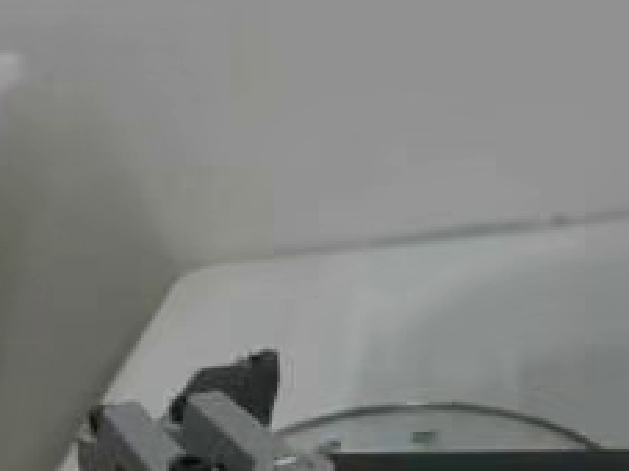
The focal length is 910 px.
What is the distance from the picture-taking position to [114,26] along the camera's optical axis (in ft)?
2.384

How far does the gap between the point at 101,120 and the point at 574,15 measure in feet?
1.279

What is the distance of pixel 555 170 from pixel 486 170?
56 millimetres

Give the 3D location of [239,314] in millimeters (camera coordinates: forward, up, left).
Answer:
(699, -58, 54)

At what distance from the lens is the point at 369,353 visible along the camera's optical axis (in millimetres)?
612

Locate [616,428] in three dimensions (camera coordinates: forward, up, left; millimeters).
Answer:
(491, -105, -165)

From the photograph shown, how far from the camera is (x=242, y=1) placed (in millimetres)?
705

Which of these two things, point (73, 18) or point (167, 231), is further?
point (167, 231)

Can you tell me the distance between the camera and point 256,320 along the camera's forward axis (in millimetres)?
689

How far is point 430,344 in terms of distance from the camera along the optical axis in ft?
1.996

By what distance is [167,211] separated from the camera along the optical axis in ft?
2.584

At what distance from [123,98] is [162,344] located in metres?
0.207

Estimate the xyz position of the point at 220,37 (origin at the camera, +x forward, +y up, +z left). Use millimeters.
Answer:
(719, 156, 73)

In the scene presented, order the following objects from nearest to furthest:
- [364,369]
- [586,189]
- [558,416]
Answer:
1. [558,416]
2. [364,369]
3. [586,189]

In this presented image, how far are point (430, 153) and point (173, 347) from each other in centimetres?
25.0

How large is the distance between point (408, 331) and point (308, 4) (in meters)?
0.262

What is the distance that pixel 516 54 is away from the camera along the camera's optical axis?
0.691 meters

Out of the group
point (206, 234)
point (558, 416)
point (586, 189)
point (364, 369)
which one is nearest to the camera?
point (558, 416)

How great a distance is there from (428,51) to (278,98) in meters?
0.126

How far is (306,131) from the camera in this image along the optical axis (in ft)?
2.431

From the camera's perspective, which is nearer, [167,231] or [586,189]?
[586,189]

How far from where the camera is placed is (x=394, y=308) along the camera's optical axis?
66.2 centimetres
